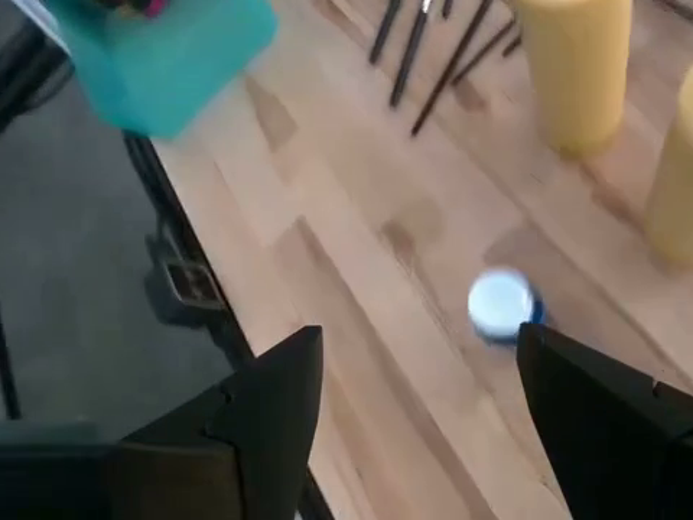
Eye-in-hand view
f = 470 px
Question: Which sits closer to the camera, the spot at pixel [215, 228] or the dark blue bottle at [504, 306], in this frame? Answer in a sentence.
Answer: I'd say the dark blue bottle at [504, 306].

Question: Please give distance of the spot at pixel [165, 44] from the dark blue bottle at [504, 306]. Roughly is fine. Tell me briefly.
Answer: Estimated: 502mm.

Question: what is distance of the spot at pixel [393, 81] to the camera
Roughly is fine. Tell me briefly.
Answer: Depth: 373mm.

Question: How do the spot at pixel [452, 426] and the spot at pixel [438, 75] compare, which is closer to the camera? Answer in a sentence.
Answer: Pretty sure it's the spot at pixel [452, 426].

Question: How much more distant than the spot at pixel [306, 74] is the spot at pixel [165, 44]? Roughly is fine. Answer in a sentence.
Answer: My estimate is 113mm.

